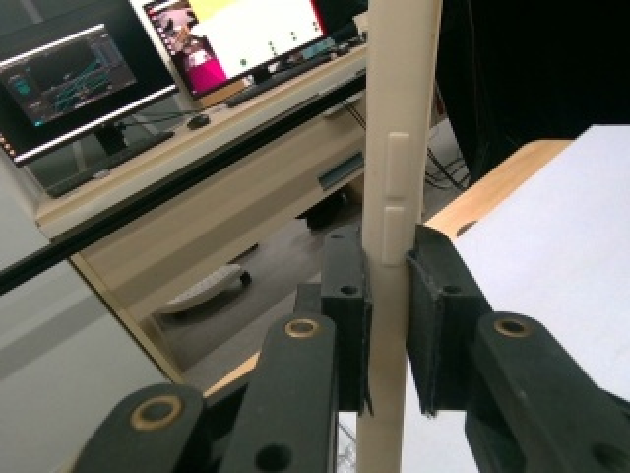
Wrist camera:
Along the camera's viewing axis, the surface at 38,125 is 147 centimetres out.
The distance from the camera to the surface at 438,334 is 7 centimetres.
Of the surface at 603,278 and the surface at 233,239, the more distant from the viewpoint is the surface at 233,239.
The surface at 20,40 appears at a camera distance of 141 centimetres.
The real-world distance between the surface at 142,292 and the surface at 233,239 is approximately 33 centimetres.
